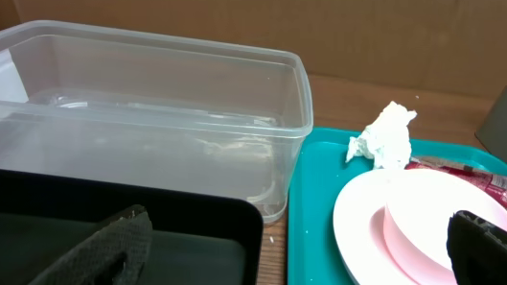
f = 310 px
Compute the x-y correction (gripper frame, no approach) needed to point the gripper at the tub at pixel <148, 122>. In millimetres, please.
left by 115 millimetres; down by 37 millimetres
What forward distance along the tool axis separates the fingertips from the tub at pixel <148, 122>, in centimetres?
~13.5 centimetres
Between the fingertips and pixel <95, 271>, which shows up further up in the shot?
the fingertips
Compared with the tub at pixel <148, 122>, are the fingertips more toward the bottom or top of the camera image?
bottom
